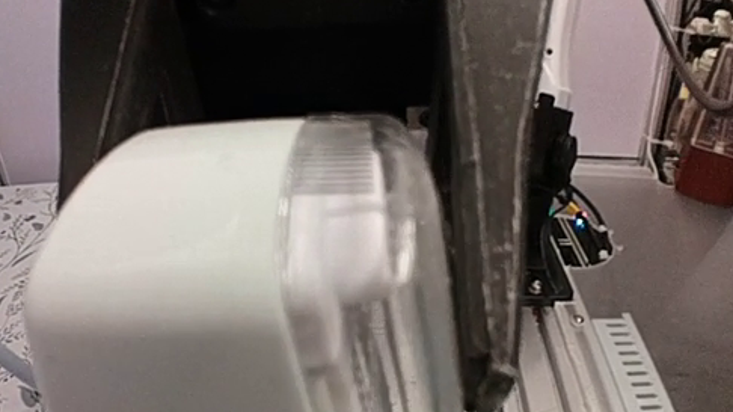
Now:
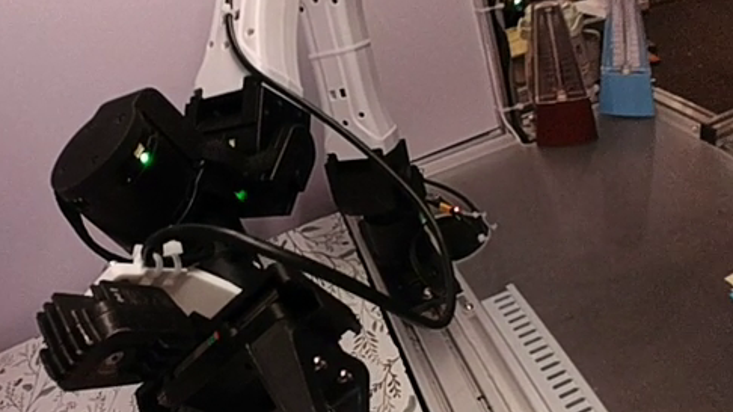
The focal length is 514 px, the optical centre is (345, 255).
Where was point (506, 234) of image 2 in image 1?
[628, 261]
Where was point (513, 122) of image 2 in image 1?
[656, 158]
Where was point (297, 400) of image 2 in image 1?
moved
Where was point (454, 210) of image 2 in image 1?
[582, 215]
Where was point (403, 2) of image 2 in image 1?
out of view
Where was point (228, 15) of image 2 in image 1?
out of view
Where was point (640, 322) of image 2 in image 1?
out of view
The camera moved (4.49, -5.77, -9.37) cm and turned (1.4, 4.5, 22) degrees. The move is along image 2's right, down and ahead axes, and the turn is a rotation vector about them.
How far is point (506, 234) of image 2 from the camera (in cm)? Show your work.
Same point in image 1: (628, 261)
Lens distortion: too large to triangulate
Depth ≈ 56.8 cm
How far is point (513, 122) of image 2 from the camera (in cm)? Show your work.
Same point in image 1: (656, 158)
Lens distortion: too large to triangulate
Depth ≈ 74.5 cm
